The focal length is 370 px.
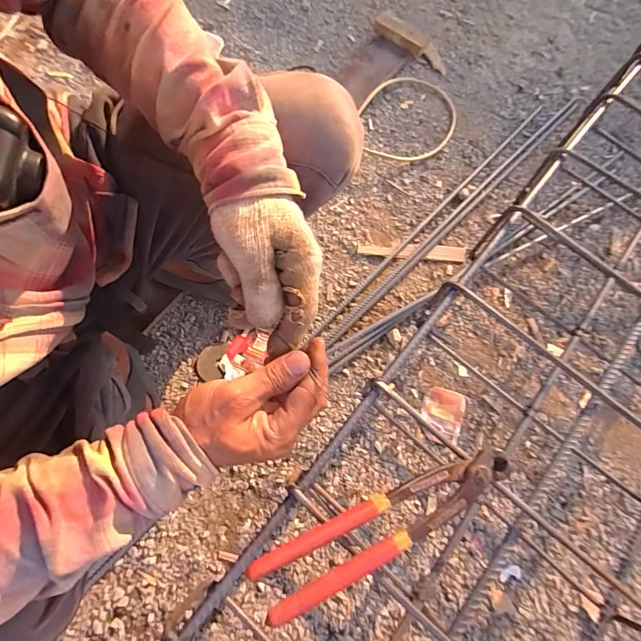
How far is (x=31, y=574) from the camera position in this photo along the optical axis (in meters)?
0.226

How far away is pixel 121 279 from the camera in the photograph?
37.6 cm

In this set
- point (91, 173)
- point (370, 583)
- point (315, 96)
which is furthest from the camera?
point (370, 583)

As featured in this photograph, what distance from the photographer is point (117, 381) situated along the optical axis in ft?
1.666

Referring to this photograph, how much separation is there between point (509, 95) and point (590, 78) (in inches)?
9.17

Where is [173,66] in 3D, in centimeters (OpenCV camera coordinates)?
(-9.9, -17.2, 25.2)

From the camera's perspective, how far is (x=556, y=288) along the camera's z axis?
2.393ft

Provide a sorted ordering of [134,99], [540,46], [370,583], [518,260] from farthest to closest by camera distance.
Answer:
[540,46] → [518,260] → [370,583] → [134,99]

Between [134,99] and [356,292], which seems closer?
[134,99]

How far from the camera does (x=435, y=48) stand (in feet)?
2.972

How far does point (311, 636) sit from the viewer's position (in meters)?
0.518

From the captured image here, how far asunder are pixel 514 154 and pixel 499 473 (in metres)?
0.768

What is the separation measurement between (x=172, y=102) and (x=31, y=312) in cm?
17.8

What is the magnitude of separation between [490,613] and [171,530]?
18.78 inches

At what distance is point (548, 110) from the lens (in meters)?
0.871

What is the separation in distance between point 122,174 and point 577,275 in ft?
2.596

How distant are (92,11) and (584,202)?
2.939ft

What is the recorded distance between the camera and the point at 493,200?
0.801 m

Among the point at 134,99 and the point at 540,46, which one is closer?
the point at 134,99

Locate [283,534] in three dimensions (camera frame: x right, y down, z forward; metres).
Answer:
(-0.055, 0.322, 0.562)

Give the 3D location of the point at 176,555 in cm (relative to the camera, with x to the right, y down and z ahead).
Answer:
(-20.7, 33.9, 53.9)

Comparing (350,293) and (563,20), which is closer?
(350,293)

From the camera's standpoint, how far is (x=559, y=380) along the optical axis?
671 millimetres
